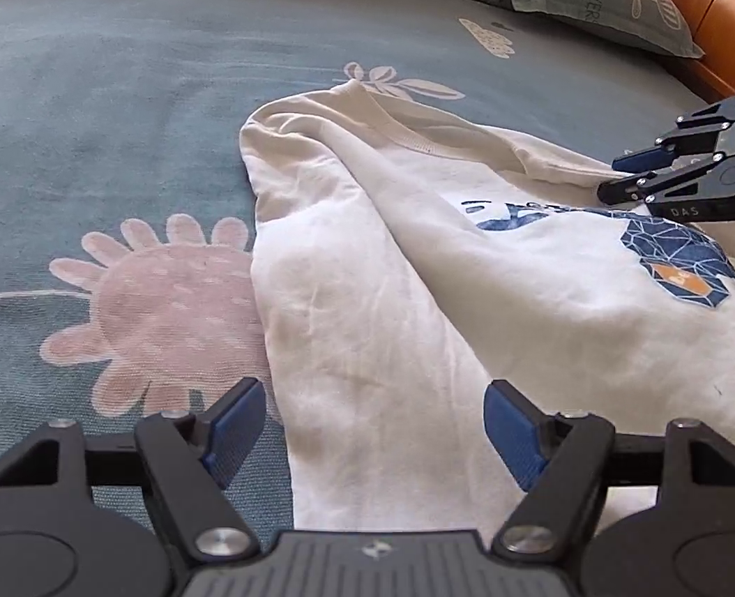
[request] How much deeper does the surface at [90, 118] sit in the image than the surface at [336, 426]? Tell me briefly.
[reply] Something like 11.7 centimetres.
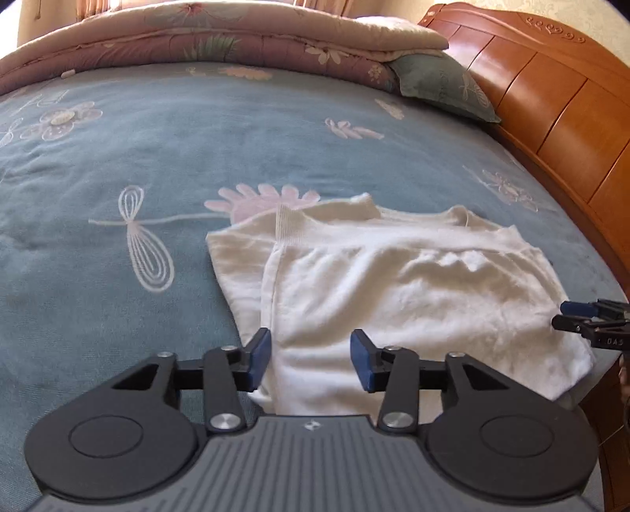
[request] How much deeper does the surface at [367, 197] sit in the image than the surface at [282, 378]? Tell me briefly.
[reply] Something like 16.0 centimetres.
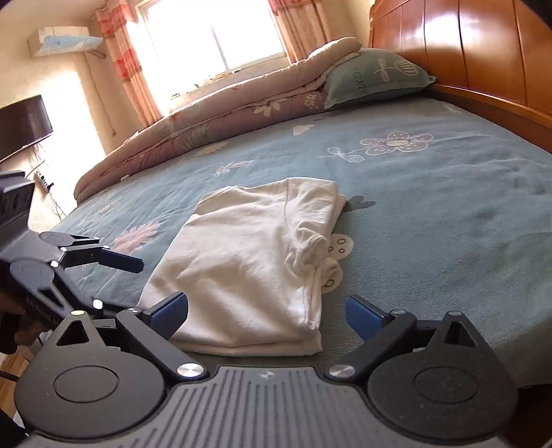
[request] How much deeper does the surface at [247, 219] sit in the image than the surface at [308, 357]? Tell me briefly.
[reply] Something like 14.1 centimetres.
